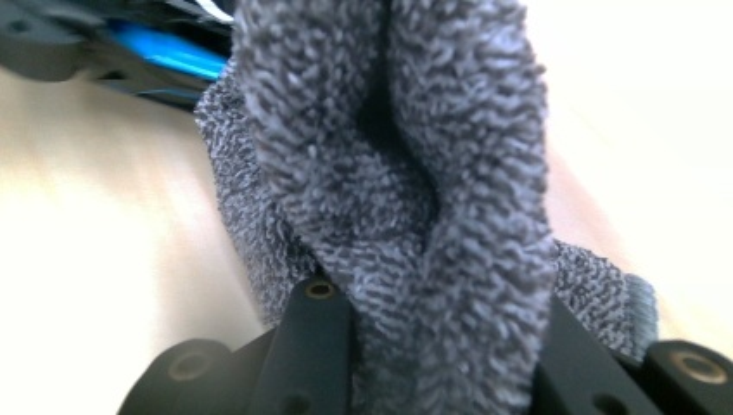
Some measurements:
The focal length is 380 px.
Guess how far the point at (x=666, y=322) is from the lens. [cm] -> Its depth is about 12.2 cm.
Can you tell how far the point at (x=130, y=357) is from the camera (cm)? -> Estimated at 11.4 cm.
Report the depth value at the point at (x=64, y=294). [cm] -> Around 12.0 cm.
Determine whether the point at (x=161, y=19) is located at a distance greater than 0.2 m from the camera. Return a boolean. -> false
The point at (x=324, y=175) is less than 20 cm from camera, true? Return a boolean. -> true
